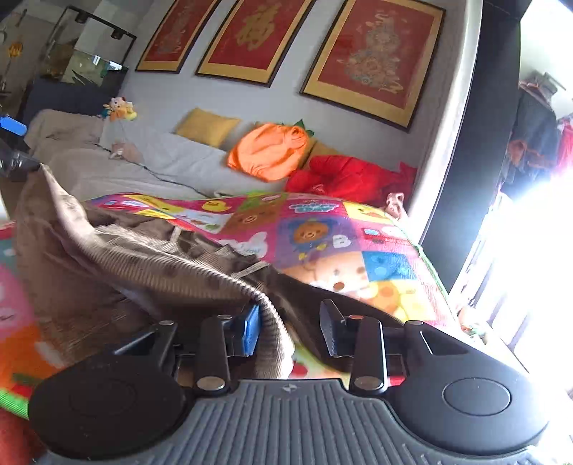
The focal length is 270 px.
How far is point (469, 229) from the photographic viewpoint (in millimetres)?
961

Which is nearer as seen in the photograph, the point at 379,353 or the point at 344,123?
the point at 379,353

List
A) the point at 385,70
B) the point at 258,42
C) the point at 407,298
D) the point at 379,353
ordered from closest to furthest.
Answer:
1. the point at 379,353
2. the point at 407,298
3. the point at 385,70
4. the point at 258,42

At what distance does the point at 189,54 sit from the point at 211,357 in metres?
2.324

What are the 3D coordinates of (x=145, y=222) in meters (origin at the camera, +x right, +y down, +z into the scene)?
(-0.284, -0.042, 0.474)

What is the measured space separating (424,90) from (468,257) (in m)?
0.945

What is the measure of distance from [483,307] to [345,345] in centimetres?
358.6

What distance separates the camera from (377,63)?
1258mm

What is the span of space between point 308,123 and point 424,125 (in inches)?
26.28

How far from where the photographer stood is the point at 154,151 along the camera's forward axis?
1518mm

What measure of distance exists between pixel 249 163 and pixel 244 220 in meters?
0.586

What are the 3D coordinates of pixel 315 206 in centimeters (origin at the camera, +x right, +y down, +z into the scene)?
(7.3, -10.9, 78.2)

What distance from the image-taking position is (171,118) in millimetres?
1707

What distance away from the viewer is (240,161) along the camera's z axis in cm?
129.0

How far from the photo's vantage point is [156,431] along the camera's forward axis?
0.125 ft

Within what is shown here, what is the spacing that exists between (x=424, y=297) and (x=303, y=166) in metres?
1.121

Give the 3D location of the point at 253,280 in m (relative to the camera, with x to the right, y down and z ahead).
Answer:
(-0.061, 0.061, 0.442)

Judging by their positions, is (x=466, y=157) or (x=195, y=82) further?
(x=195, y=82)

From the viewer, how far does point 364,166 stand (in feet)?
3.581

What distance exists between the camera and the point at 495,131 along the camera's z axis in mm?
877

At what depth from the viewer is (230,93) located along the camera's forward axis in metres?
1.563

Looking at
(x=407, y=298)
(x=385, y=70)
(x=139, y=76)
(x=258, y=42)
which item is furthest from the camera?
(x=139, y=76)

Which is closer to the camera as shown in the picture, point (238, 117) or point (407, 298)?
point (407, 298)
